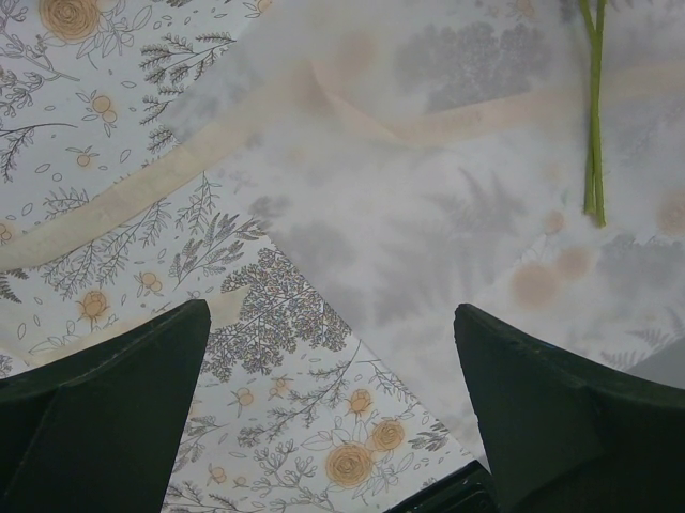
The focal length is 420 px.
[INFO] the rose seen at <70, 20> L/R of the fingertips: Left.
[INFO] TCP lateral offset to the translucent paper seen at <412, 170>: Right 6 centimetres.
